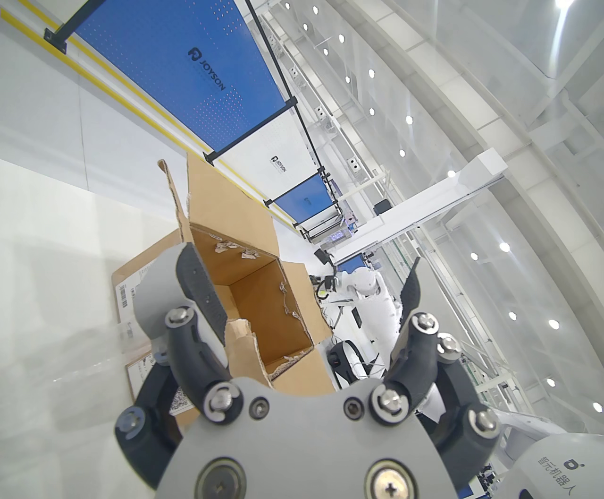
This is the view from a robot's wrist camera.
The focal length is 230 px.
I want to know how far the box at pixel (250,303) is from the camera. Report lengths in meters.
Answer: approximately 0.569 meters
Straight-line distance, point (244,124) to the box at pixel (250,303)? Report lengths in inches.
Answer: approximately 91.1 inches
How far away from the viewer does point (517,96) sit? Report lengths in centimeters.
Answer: approximately 427.0 centimeters
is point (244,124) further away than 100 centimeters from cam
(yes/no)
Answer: yes
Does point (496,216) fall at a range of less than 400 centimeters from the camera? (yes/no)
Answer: no
